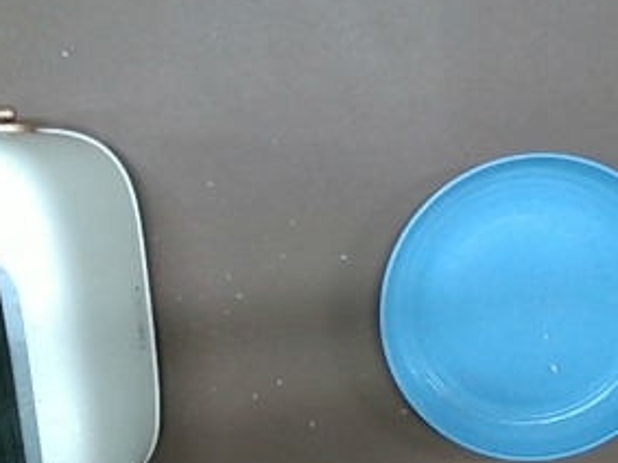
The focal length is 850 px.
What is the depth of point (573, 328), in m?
0.556
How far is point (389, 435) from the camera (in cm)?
57.4
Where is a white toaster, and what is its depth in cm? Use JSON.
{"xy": [88, 287], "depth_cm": 42.4}
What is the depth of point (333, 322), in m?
0.559
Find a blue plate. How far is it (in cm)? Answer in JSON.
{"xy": [536, 304], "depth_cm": 55.3}
